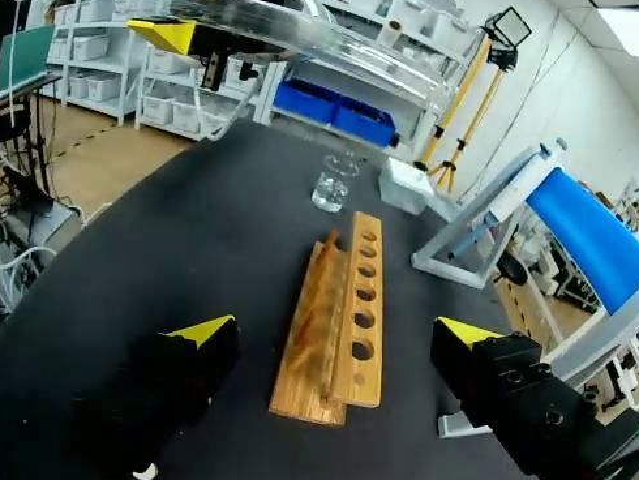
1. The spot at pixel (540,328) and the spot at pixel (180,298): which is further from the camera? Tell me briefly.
I'd go with the spot at pixel (540,328).
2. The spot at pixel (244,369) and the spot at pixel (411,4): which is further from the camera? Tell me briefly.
I'd go with the spot at pixel (411,4).
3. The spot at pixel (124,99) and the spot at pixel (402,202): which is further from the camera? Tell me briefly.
I'd go with the spot at pixel (124,99).
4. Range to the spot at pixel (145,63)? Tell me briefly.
The spot at pixel (145,63) sits about 1.57 metres away.
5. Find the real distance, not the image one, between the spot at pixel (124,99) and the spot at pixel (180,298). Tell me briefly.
It comes to 2.60 metres.
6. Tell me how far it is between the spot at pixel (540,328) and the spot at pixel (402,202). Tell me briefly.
It comes to 2.19 metres.
